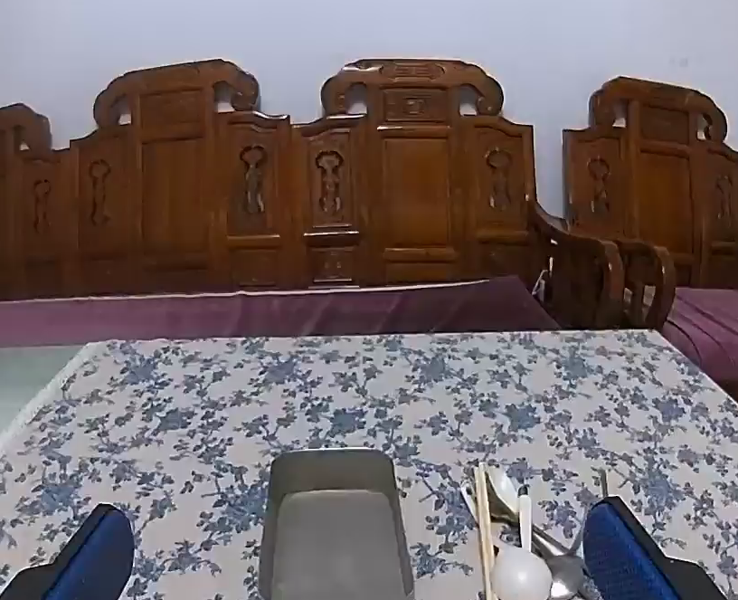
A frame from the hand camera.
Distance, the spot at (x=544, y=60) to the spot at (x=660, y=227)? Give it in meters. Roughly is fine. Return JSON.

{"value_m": 0.6}

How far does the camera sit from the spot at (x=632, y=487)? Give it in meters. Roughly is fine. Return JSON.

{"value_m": 0.6}

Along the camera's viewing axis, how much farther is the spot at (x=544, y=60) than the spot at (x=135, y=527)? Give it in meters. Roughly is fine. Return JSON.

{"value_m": 1.0}

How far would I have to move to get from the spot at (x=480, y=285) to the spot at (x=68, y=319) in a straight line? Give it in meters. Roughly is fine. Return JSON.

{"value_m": 1.1}

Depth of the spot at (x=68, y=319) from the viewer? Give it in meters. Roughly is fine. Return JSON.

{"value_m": 1.4}

